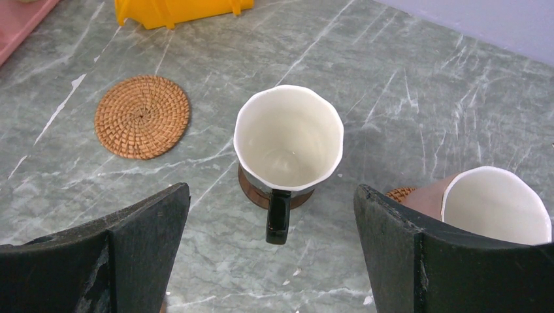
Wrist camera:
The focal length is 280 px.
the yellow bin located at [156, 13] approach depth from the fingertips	27.0 cm
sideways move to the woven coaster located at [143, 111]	left 15.7 cm
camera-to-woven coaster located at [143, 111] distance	32.9 cm
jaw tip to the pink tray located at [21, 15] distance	43.6 cm
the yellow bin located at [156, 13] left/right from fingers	left 14.8 cm
